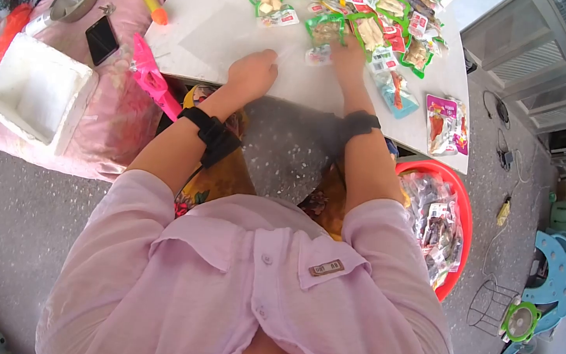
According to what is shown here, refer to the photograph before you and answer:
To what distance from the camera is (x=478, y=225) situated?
1042 mm

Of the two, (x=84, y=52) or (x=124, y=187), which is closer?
(x=124, y=187)

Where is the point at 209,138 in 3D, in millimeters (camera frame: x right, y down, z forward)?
(-102, -55, 321)

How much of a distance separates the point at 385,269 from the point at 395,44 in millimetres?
472

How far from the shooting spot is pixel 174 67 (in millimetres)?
380

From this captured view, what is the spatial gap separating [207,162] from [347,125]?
9.00 inches

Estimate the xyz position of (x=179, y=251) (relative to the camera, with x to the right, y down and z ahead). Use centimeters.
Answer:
(-10.4, 7.6, 21.8)

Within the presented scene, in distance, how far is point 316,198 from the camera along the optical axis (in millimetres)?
498

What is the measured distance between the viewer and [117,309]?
0.122 meters

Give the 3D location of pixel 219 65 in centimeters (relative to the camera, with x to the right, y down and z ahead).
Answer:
(-11.4, -20.8, 39.6)

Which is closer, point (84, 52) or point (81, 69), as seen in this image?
point (81, 69)

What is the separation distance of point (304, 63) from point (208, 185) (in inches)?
11.38

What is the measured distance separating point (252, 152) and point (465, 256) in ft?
3.465

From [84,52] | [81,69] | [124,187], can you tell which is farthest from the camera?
[84,52]

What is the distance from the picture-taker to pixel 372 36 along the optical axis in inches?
15.89

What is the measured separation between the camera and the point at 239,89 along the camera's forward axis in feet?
1.096

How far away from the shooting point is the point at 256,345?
6.36 inches

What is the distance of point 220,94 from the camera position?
0.327 metres

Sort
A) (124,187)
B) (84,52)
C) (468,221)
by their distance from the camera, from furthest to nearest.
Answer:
1. (468,221)
2. (84,52)
3. (124,187)

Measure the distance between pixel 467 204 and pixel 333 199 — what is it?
0.773 metres

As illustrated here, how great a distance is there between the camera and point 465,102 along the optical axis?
484 millimetres

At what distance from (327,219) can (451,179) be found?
732 millimetres

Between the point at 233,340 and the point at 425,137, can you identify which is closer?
the point at 233,340
